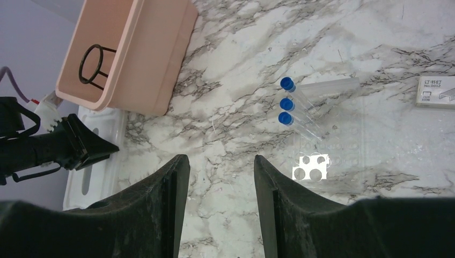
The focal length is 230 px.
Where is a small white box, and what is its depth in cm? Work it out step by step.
Position in the image: (437, 86)
Opposite edges: (435, 76), (435, 107)
Size in pixels = 107 - 76 = 31 px
Physical size ≈ 3.2 cm
Depth = focal length * physical size / size in pixels = 230 * 3.2 / 31 = 23.7 cm
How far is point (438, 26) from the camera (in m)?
0.263
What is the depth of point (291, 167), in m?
0.323
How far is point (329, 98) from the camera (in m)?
0.312
